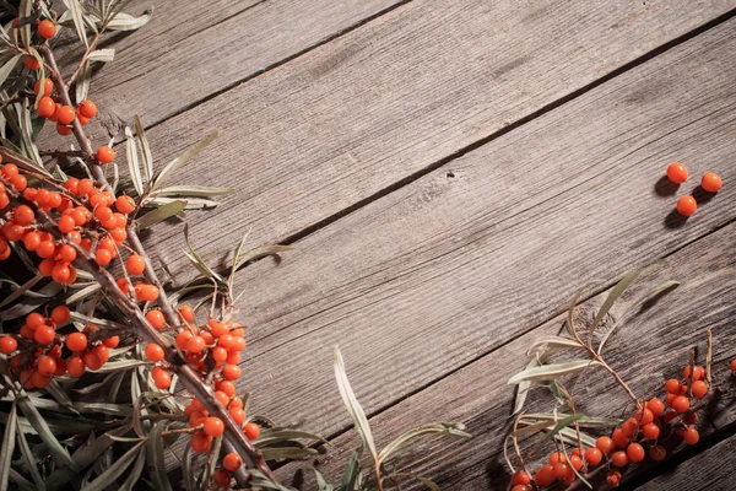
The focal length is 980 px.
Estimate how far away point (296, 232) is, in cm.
46.0
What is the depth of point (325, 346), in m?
0.448
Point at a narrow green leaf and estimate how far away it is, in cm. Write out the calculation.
Location: (353, 404)
Endpoints: (335, 347), (375, 459)
Span in the image = sqrt((375 - 335)^2 + (459 - 347)^2) = 119 px
True span: about 4.7 cm
Depth = focal length * true span / span in the image = 980 * 4.7 / 119 = 38.7 cm
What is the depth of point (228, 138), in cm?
46.8
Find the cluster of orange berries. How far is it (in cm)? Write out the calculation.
Location: (206, 360)
Endpoints: (185, 306), (228, 484)
Span in the image = sqrt((228 - 185)^2 + (484 - 306)^2) = 183 px
True span: about 7.1 cm
Depth = focal length * true span / span in the image = 980 * 7.1 / 183 = 38.0 cm
